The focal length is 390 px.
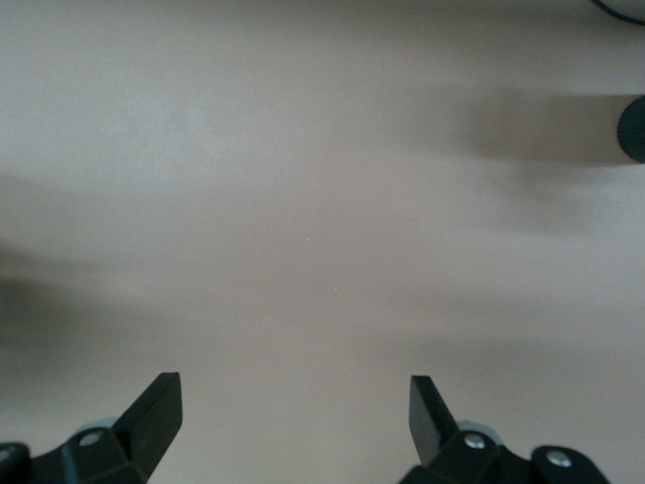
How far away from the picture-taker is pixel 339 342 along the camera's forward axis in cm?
59.7

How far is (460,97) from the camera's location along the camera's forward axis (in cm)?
54.9

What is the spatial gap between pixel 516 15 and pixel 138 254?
64.5 cm

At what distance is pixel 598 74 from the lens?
1.768 feet

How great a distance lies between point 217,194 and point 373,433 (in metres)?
0.442

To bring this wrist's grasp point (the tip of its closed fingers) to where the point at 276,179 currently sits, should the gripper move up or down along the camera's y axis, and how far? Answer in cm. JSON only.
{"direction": "up", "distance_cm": 15.3}

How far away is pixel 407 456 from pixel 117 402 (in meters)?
0.473

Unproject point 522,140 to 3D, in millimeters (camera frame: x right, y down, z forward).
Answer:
(282, -147, 553)

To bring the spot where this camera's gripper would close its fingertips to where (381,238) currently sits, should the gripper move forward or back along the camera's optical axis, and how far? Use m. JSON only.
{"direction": "forward", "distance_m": 0.413}

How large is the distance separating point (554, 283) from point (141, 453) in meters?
0.605

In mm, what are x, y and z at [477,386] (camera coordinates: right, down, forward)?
(234, 220, 597)

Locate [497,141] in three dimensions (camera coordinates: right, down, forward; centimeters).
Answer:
(24.6, -14.6, 55.4)

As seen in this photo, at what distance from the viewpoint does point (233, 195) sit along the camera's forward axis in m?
0.577

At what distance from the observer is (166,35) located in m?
0.554

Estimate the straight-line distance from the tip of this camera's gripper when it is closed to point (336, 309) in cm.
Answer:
43.0

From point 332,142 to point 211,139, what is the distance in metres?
0.177

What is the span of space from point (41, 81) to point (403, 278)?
1.995 feet

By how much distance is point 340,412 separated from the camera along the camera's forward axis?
0.611m

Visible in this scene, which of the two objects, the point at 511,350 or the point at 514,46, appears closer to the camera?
the point at 514,46

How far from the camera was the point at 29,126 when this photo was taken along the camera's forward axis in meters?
0.577

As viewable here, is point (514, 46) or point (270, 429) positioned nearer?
point (514, 46)

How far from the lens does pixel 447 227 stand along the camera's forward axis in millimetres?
571

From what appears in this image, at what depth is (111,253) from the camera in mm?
595

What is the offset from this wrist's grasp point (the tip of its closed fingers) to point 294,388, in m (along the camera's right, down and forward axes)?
(-0.037, 0.167, 0.445)
